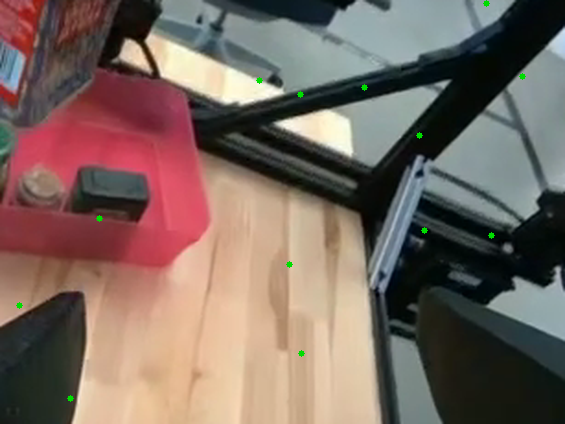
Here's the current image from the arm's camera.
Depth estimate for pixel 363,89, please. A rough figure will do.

62 centimetres

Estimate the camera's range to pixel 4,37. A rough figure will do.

20 centimetres

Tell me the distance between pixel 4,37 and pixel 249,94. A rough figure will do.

57 centimetres

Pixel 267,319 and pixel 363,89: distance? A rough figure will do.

25 centimetres

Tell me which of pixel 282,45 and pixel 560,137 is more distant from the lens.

Pixel 560,137

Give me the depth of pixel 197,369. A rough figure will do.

49 centimetres

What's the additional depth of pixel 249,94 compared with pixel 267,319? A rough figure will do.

21 centimetres

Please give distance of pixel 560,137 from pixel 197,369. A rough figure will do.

345 centimetres

